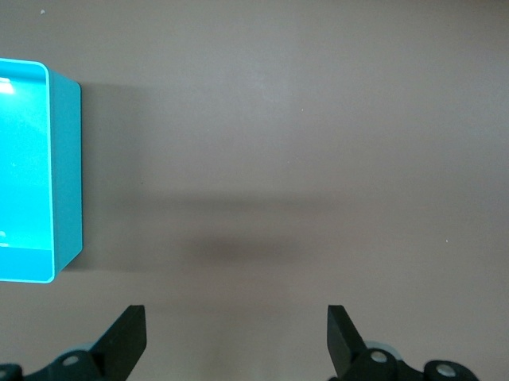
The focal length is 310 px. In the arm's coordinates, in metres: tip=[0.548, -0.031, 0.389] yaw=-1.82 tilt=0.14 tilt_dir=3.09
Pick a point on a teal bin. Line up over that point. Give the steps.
Teal bin: at (67, 175)
Going straight down, the gripper lands at: (245, 180)
Offset right in the picture ≈ -0.277 m
Offset up in the picture ≈ 0.026 m
Picture right, in the arm's axes = (cos(yaw), sin(yaw)) = (cos(-1.82), sin(-1.82)) = (-0.247, -0.969)
Picture up, in the arm's axes = (-sin(yaw), cos(yaw)) = (0.969, -0.247)
Move = offset right × picture right + offset up × picture up = -0.277 × (-0.247, -0.969) + 0.026 × (0.969, -0.247) = (0.094, 0.262) m
Target = tip + move = (0.548, -0.031) + (0.094, 0.262) = (0.642, 0.231) m
Distance to move = √(0.094² + 0.262²) = 0.278 m
Lined up already (within 0.02 m)? 0.278 ≥ 0.02, so no
